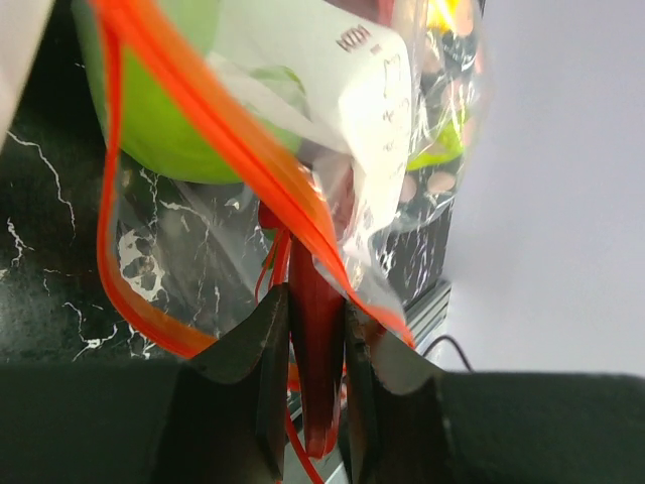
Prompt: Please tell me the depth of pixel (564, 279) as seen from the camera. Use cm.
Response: Its depth is about 65.9 centimetres.

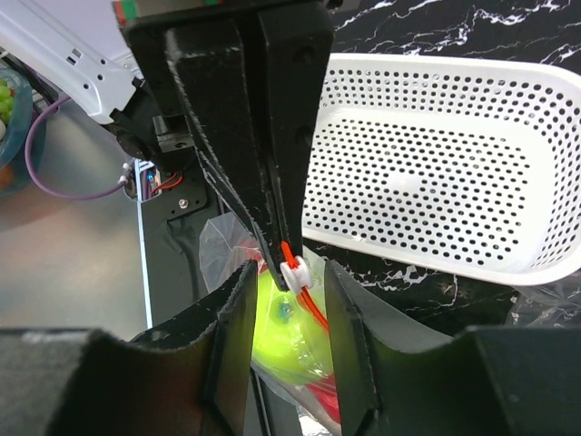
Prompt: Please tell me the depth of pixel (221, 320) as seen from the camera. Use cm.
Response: Its depth is about 8.5 centimetres.

